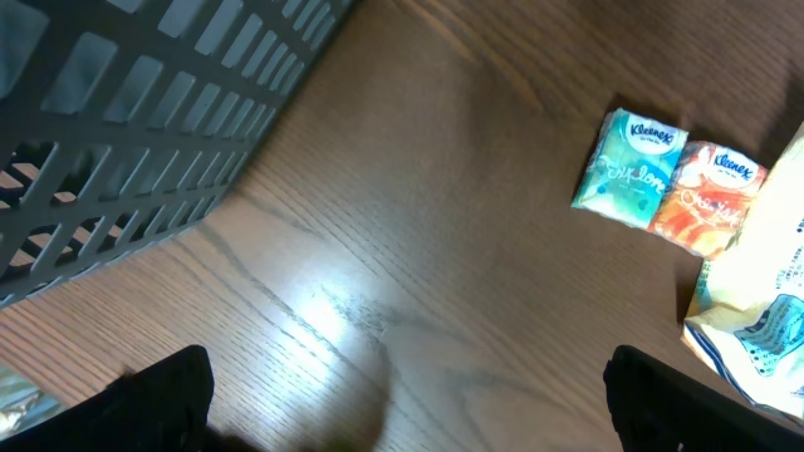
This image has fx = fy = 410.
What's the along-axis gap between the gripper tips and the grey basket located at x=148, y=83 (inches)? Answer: I'd say 3.5 in.
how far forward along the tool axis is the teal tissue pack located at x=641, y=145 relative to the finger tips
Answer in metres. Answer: About 0.208 m.
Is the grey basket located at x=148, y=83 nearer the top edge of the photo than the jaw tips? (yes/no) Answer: Yes.
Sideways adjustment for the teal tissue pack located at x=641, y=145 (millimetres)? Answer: Maybe 165 mm to the right.
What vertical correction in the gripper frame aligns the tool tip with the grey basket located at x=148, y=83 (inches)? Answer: The gripper should go 2.1 in up.
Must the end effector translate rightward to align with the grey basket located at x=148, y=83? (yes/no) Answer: No
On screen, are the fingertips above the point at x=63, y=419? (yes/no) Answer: Yes.
